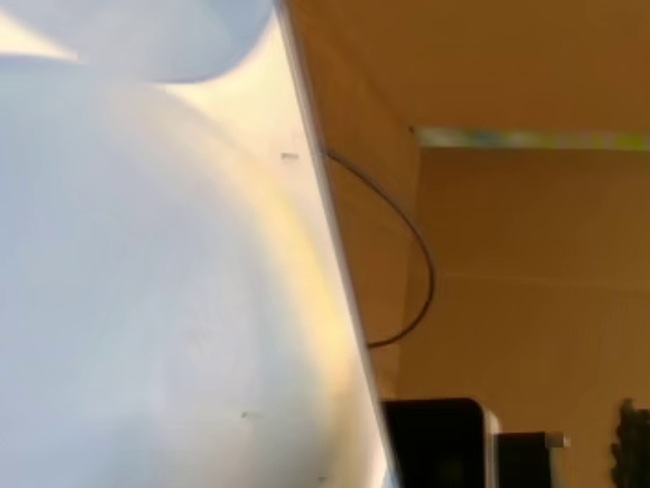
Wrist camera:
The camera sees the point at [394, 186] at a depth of 857 mm.
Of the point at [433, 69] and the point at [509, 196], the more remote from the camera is the point at [509, 196].
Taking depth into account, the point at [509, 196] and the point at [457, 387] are 308 mm apart.
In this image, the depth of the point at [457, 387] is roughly 900 mm.
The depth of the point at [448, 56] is 683 mm.
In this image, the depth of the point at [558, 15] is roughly 562 mm.
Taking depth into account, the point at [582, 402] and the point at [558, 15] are 546 mm apart.
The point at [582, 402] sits 822 mm from the camera.
